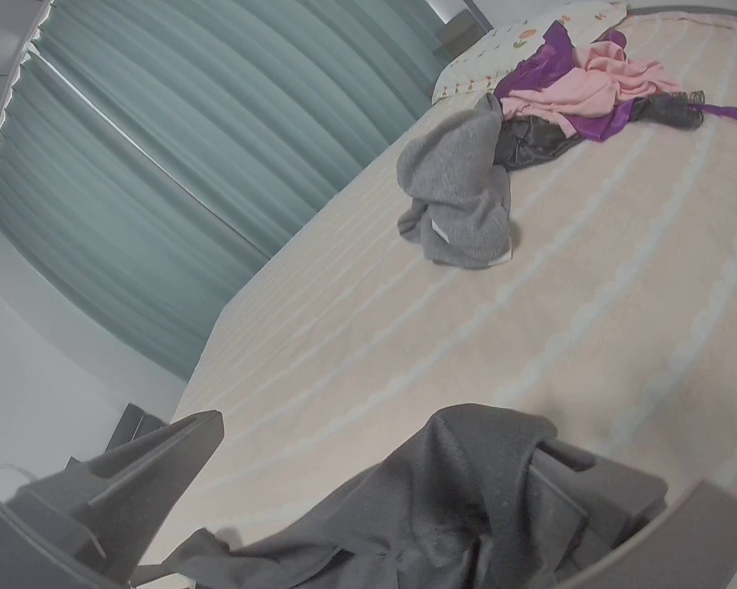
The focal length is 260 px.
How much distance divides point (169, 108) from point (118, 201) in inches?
27.54

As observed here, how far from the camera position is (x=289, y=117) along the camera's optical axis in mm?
1143

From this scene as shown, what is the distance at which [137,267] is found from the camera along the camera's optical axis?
140.9cm

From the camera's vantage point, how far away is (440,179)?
0.930ft

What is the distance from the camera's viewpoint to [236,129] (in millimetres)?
1116

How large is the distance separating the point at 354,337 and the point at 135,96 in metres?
1.779

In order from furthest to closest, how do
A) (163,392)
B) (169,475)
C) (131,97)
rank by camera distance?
(163,392) > (131,97) > (169,475)

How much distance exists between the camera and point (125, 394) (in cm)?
153.5

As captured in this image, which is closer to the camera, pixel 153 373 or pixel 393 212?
pixel 393 212

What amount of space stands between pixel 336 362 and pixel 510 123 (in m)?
0.444

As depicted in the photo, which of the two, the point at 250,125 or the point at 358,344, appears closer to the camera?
the point at 358,344

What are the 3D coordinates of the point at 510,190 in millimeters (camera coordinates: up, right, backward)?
(139, 198, -322)

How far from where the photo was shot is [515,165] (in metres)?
0.329

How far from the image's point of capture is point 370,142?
1290 millimetres

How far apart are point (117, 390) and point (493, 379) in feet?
8.586

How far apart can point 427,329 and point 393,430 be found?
4.29 inches

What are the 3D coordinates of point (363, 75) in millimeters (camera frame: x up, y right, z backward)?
(1123, 9, -1087)

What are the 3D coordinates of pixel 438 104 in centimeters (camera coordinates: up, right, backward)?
(78.5, 31.3, -92.7)

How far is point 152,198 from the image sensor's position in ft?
3.927

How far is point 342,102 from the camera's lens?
1.148m

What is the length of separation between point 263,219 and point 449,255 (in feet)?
4.573

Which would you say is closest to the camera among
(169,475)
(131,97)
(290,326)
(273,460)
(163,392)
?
(169,475)

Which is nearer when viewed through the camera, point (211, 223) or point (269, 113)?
point (269, 113)
